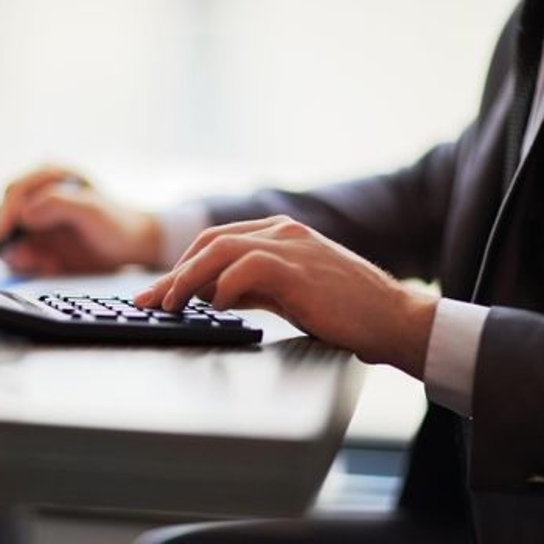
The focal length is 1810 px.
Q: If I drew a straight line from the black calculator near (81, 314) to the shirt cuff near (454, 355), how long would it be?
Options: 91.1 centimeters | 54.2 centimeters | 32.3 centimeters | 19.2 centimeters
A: 19.2 centimeters
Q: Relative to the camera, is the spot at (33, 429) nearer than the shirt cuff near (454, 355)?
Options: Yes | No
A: Yes
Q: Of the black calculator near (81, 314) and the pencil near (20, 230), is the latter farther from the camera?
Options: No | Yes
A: Yes
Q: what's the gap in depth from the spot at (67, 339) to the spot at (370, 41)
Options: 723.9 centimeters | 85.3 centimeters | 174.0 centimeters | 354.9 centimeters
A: 85.3 centimeters
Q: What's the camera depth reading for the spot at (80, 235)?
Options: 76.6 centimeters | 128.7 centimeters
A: 128.7 centimeters
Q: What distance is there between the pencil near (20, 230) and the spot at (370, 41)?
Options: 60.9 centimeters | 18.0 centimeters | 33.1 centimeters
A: 60.9 centimeters
